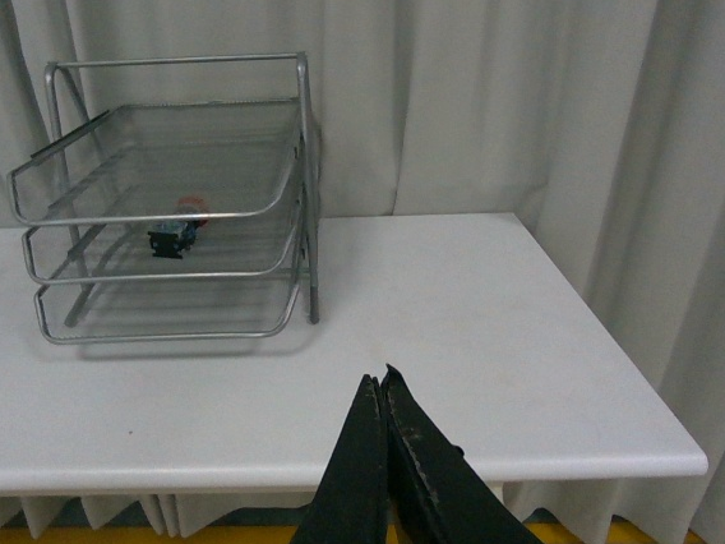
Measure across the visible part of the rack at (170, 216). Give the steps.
Real size ≈ 28.9 cm
Opposite edges: (11, 205), (317, 193)
Size in the image = √((317 - 11)² + (205 - 193)²) = 306 px
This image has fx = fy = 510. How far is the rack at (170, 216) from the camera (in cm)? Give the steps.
Distance = focal length · real size / size in the image = 510 · 28.9 / 306 = 48.2 cm
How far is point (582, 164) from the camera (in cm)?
66.2
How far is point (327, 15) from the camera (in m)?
0.590
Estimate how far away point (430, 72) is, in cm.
64.2
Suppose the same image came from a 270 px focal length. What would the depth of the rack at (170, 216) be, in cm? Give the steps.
Distance = focal length · real size / size in the image = 270 · 28.9 / 306 = 25.5 cm
